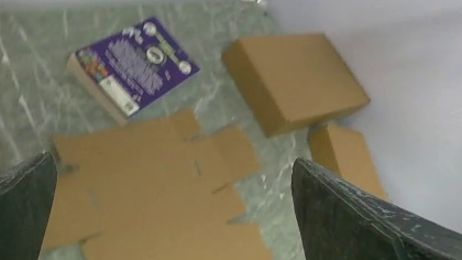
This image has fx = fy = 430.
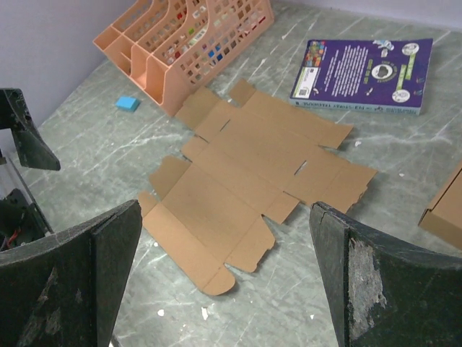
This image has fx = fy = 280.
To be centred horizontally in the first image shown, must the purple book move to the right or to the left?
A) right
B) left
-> A
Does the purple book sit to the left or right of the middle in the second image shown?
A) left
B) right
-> B
